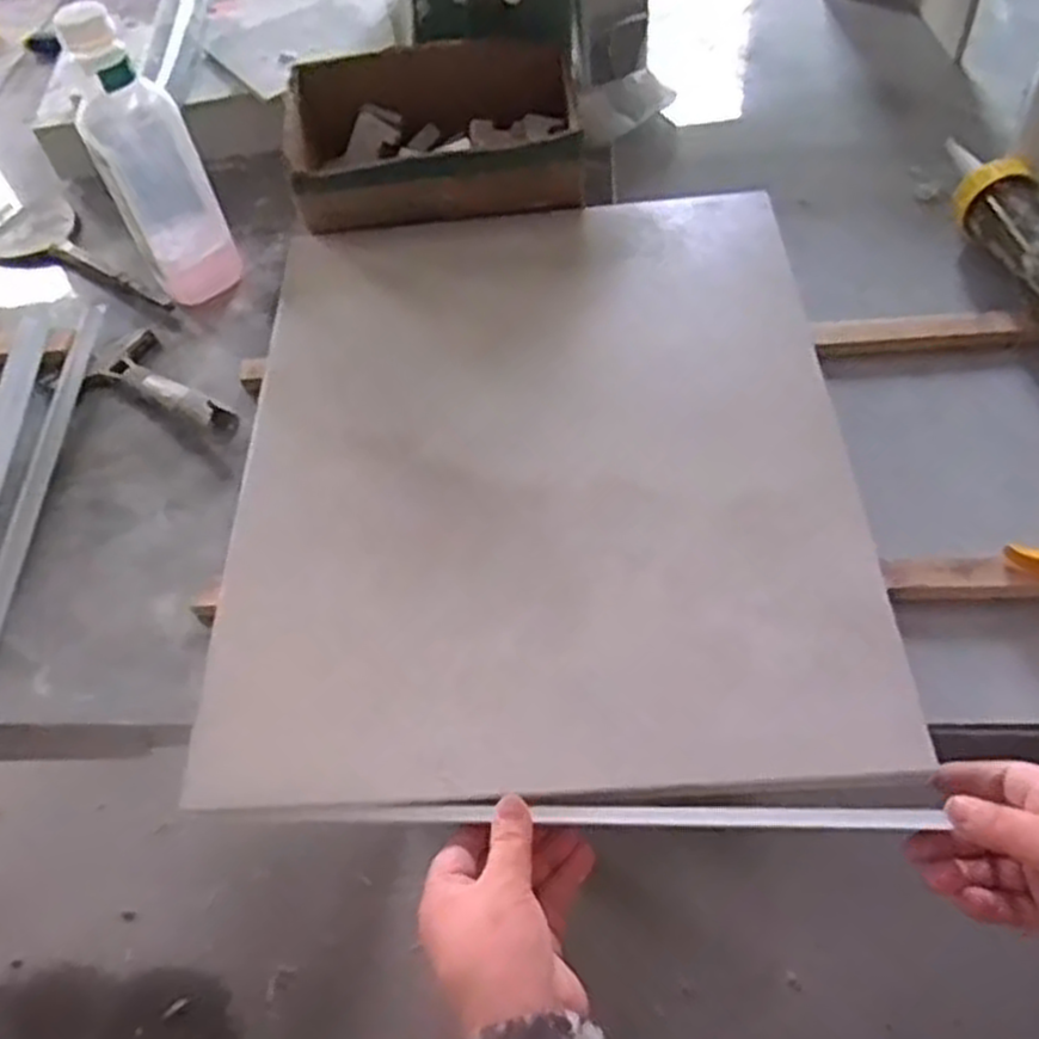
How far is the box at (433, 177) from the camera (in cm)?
86.3
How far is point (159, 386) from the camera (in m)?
0.769
